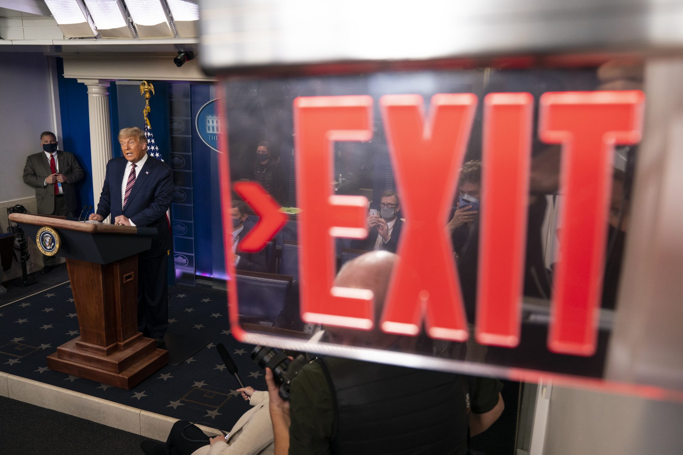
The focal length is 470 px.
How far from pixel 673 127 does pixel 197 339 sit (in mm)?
3978

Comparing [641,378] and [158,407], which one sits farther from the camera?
[158,407]

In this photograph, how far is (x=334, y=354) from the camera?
0.71 m

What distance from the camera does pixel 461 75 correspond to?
598 millimetres

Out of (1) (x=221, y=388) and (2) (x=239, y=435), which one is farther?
(1) (x=221, y=388)

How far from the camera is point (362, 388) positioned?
109 cm

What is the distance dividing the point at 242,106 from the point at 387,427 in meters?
0.82

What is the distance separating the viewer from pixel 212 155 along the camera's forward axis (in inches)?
197

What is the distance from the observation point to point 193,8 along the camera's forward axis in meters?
3.56

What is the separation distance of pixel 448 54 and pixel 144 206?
11.1ft

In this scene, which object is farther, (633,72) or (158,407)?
(158,407)

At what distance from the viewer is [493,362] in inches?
25.2

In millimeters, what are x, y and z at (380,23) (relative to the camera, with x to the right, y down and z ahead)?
(50, -262, 603)

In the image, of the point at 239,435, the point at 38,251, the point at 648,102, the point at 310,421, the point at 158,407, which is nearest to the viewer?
the point at 648,102

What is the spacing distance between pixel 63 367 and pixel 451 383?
3150 millimetres

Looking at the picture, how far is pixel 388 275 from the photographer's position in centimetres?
66

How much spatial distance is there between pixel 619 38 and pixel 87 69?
5089mm

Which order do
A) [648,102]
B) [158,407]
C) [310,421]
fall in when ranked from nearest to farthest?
[648,102] → [310,421] → [158,407]

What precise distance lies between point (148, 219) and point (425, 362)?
324cm

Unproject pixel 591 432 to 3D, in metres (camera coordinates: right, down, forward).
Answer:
(0.51, 0.42, 0.95)

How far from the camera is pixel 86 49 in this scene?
412 cm

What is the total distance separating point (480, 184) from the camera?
604 millimetres

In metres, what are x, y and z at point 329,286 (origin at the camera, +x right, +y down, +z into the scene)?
(-0.02, 0.09, 0.69)
